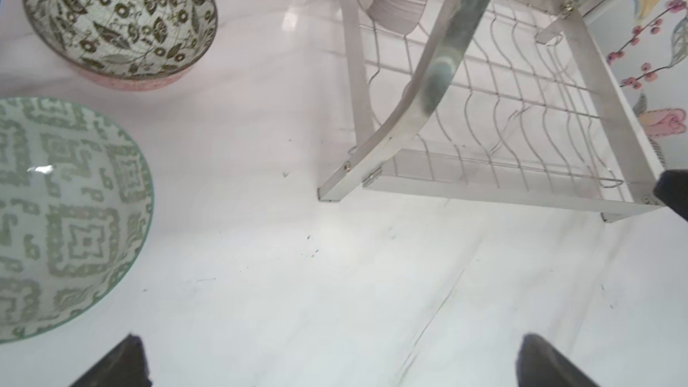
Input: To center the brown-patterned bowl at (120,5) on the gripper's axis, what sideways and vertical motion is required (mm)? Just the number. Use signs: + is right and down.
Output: (-167, -43)
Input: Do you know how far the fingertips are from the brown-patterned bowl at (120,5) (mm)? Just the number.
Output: 309
